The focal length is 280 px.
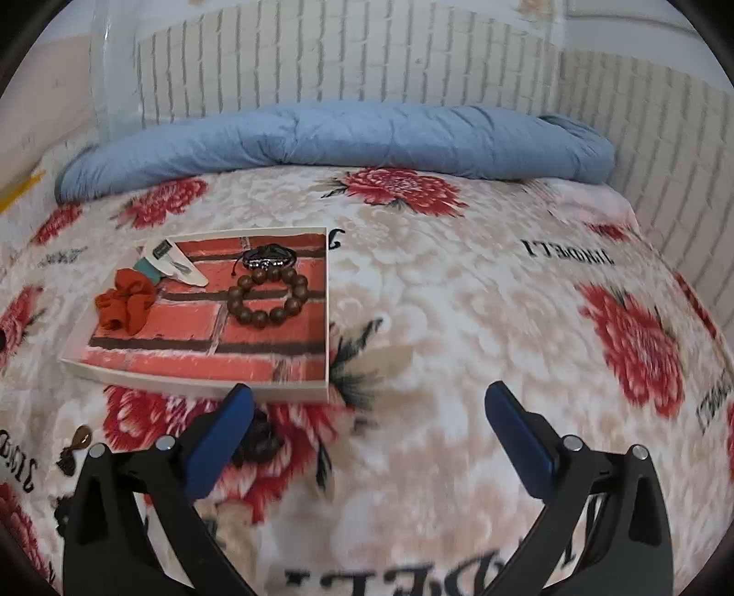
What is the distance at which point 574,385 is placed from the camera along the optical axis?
0.244 m

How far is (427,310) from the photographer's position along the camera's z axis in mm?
316

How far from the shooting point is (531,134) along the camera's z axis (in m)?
0.599

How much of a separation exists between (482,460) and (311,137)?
2.380 ft

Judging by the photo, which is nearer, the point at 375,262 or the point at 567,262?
the point at 375,262

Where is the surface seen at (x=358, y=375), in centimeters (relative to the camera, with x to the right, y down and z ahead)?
(-0.9, 7.0, 25.9)

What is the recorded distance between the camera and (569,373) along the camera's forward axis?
0.256 metres

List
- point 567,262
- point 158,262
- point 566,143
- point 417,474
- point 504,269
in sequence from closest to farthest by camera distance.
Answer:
point 417,474, point 158,262, point 504,269, point 567,262, point 566,143

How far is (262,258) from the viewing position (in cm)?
35.0

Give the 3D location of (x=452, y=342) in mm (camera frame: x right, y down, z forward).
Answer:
(88, 44, 284)

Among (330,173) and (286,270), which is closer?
(286,270)

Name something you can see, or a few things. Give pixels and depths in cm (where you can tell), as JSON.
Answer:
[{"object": "white hair clip", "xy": [180, 265], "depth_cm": 32.4}, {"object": "shallow white tray", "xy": [196, 383], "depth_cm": 19.4}, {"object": "brown pendant", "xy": [82, 436]}, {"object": "orange scrunchie", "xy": [126, 300], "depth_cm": 25.2}, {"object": "wooden bead bracelet", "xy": [262, 319]}, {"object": "black cord bracelet", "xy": [268, 259]}]

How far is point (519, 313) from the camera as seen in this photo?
1.046 feet

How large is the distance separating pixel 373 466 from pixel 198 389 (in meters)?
0.159

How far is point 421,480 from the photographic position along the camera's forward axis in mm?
187

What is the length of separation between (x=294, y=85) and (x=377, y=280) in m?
0.968

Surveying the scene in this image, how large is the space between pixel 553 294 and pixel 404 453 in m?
0.317

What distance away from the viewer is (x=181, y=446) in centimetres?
6.3
